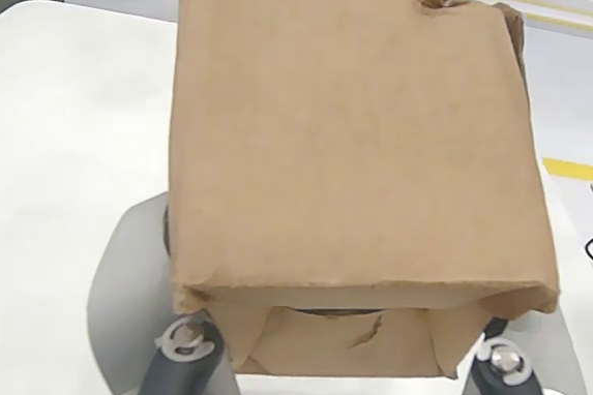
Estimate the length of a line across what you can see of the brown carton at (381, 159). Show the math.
Actual size ~ 7.3 cm
Opposite edges: (170, 159), (535, 159)
Size in pixels = 535 - 170 = 365 px
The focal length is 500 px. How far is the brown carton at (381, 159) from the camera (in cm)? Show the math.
Depth = focal length * actual size / size in pixels = 500 * 7.3 / 365 = 10.0 cm
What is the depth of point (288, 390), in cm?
27.1
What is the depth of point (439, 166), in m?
0.096
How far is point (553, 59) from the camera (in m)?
2.506
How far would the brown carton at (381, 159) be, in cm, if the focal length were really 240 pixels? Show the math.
Depth = focal length * actual size / size in pixels = 240 * 7.3 / 365 = 4.8 cm
